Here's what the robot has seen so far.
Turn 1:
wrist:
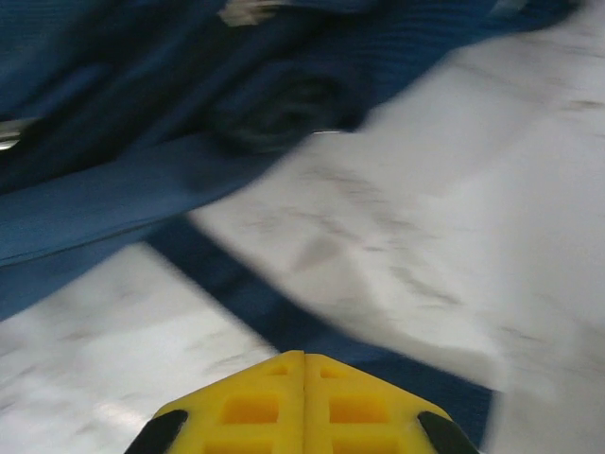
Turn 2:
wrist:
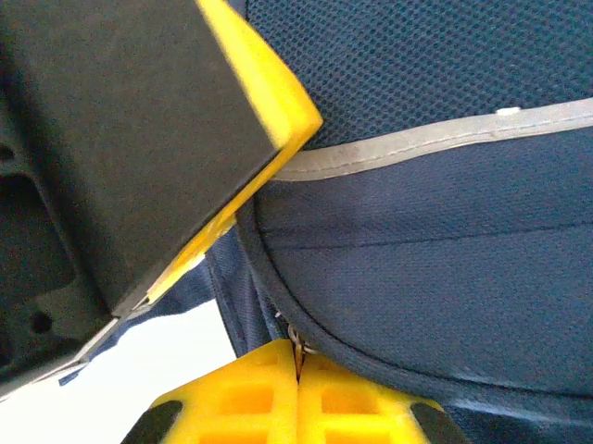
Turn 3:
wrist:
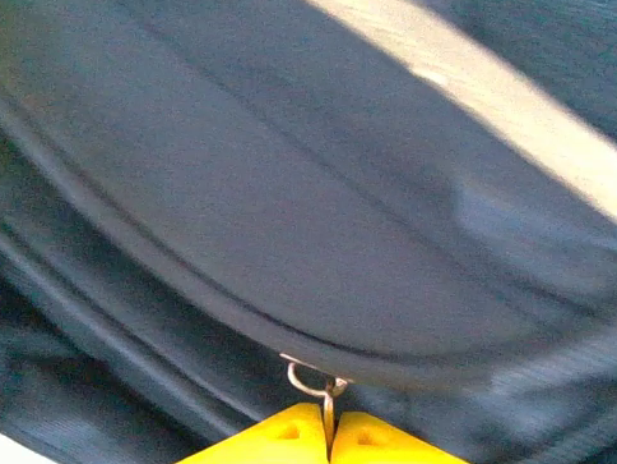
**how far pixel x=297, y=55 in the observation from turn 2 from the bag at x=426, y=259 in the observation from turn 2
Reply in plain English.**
About 4.8 cm apart.

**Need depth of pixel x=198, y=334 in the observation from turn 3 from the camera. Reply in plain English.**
It's about 11.3 cm away.

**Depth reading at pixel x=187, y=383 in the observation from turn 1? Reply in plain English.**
16.2 cm or so.

